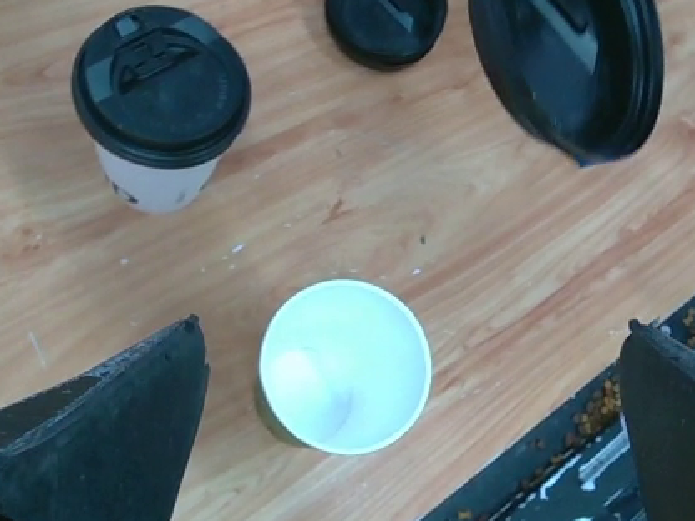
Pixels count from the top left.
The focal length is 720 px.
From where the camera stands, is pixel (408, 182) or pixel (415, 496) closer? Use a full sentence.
Of pixel (408, 182) and pixel (415, 496), the lower depth value goes to pixel (415, 496).
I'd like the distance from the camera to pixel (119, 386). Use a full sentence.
Pixel (119, 386) sits 4.3 inches from the camera.
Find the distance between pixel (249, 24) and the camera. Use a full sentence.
The distance between the lens and pixel (249, 24) is 21.4 inches.
